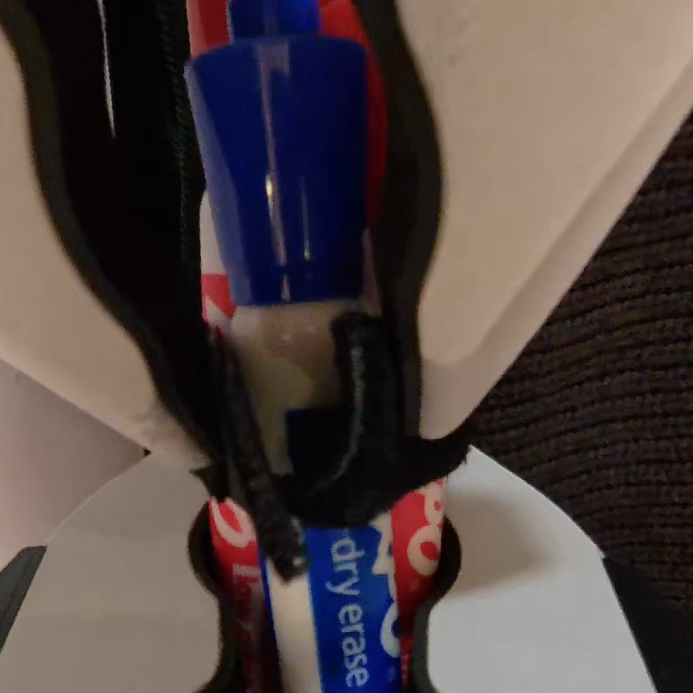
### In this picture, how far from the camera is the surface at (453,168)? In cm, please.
~4 centimetres

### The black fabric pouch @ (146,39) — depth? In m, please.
~0.17 metres

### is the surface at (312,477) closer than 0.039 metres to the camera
no

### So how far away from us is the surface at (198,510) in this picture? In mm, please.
~96 millimetres

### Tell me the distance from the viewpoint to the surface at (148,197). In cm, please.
~16 centimetres

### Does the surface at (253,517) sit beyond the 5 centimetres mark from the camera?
yes

